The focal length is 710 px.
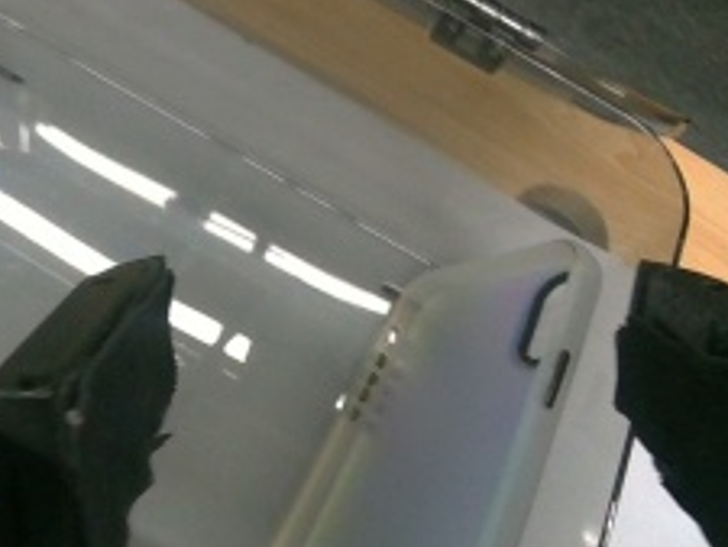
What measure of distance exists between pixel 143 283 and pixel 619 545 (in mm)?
208

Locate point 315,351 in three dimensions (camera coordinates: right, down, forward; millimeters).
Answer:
(-16, 25, 230)

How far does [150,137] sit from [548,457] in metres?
0.166

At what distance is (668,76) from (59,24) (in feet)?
4.237

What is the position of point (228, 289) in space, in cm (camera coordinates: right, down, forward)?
(-4.5, 0.5, 22.9)

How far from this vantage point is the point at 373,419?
22.7cm

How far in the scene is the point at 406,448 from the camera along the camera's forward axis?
22.7cm

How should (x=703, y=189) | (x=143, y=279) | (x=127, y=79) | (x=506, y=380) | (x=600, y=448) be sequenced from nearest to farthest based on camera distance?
(x=143, y=279)
(x=600, y=448)
(x=506, y=380)
(x=127, y=79)
(x=703, y=189)

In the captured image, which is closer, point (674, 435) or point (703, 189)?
point (674, 435)

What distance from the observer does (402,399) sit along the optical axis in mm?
233

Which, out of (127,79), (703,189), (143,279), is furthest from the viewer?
(703,189)

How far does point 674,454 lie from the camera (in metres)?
0.089

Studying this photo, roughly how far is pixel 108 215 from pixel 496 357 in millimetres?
134

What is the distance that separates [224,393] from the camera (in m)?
0.216

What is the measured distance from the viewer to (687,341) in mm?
86

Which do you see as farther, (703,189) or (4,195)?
(703,189)

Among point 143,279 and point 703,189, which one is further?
point 703,189

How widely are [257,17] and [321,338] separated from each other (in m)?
0.133

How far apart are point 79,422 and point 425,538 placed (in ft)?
0.515

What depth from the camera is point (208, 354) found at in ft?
0.716

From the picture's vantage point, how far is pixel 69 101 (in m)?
0.236

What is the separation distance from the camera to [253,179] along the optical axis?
247 millimetres

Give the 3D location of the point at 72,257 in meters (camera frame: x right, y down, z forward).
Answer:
(-0.092, -0.005, 0.217)
